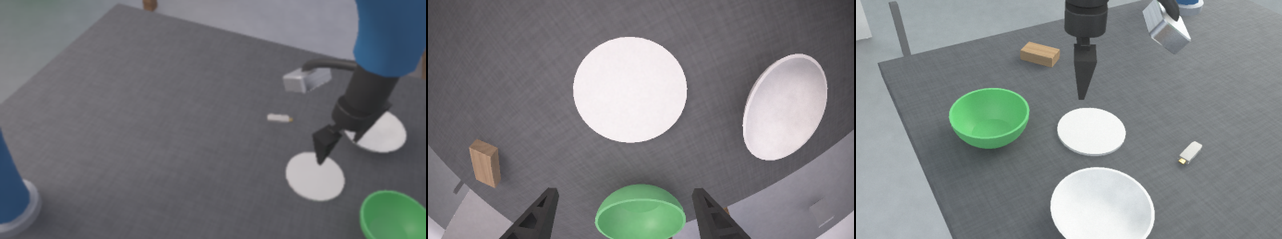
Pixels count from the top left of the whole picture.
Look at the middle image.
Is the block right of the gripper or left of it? Left, no doubt.
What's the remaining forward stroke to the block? It's 7 cm.
